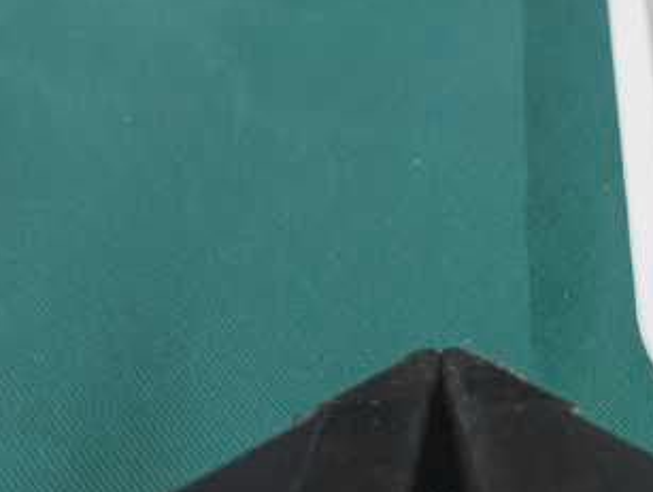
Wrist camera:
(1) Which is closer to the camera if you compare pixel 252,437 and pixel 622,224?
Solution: pixel 252,437
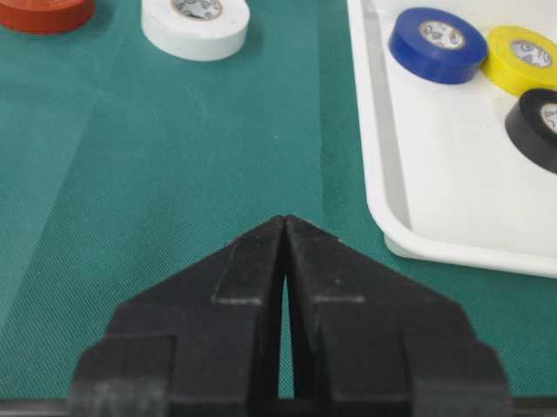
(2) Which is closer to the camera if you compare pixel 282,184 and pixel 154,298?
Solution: pixel 154,298
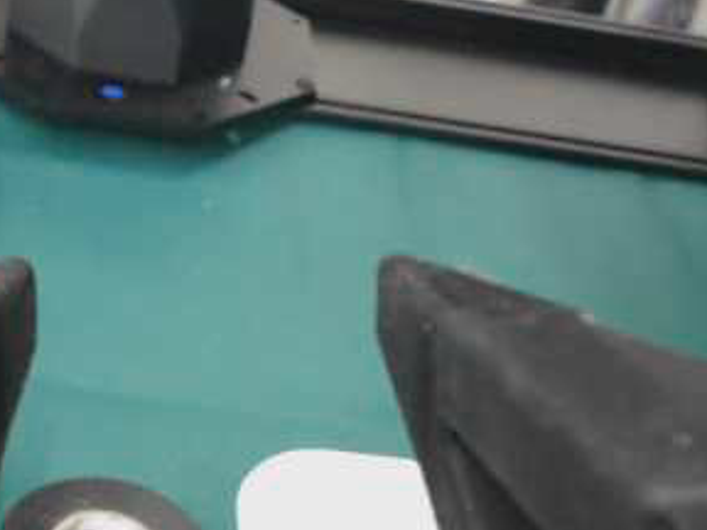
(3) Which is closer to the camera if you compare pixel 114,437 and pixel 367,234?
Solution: pixel 114,437
